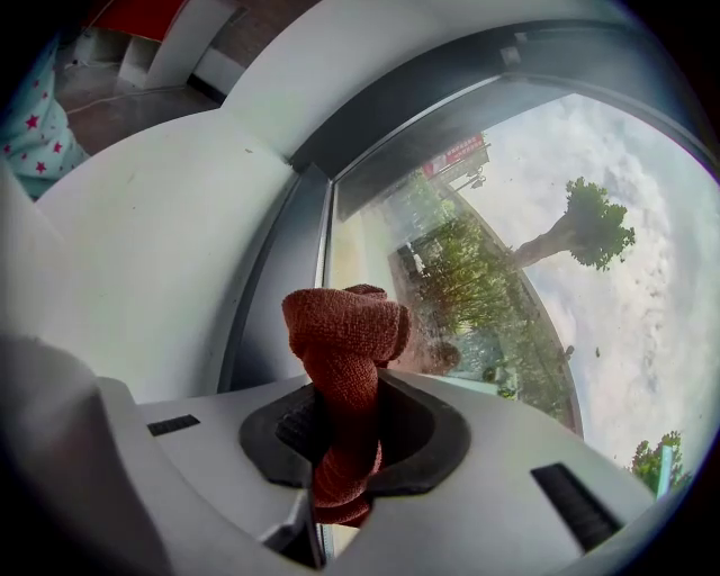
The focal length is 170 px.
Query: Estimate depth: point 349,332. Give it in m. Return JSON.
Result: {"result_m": 0.078}
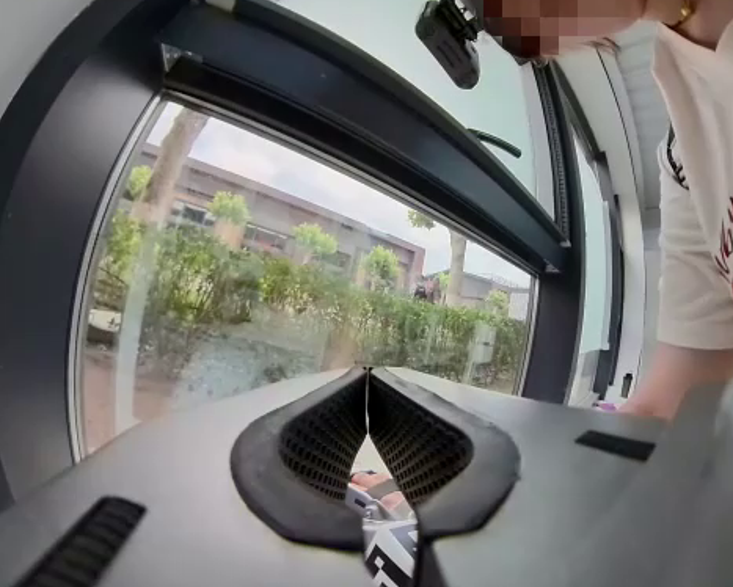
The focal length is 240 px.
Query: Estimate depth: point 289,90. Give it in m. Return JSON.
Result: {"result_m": 0.159}
